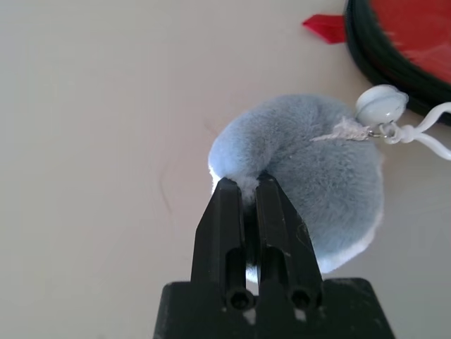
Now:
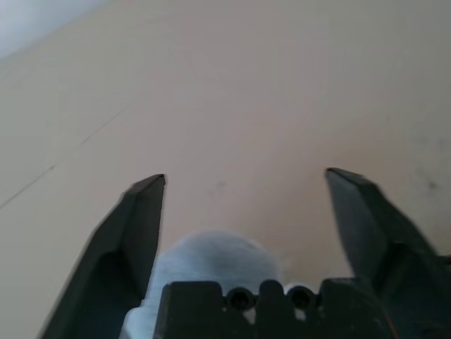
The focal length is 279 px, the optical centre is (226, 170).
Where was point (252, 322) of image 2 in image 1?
on the gripper
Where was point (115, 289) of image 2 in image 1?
on the gripper
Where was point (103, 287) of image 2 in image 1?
on the gripper
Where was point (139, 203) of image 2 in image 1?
on the gripper
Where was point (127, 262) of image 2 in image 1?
on the gripper
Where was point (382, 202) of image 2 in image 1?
on the gripper
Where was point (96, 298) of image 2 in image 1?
on the gripper
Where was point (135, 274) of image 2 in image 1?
on the gripper
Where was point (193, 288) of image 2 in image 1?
on the gripper
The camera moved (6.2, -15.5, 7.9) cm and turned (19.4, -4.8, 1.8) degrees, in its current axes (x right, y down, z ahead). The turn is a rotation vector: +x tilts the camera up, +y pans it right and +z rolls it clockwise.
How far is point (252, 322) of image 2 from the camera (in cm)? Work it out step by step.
In image 1: it moves with the camera, so can't triangulate
Estimated depth ≈ 5.7 cm
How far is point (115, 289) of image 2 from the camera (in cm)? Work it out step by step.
In image 1: it moves with the camera, so can't triangulate
Estimated depth ≈ 7.8 cm
